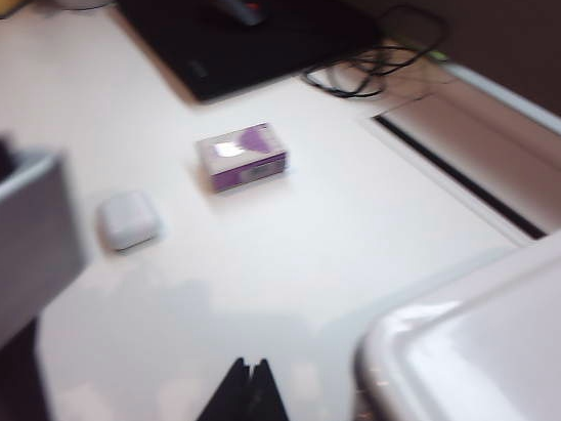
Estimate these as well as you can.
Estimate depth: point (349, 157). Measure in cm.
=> 46.6 centimeters
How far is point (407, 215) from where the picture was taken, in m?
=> 0.406 meters
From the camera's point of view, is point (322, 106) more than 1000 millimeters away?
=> No
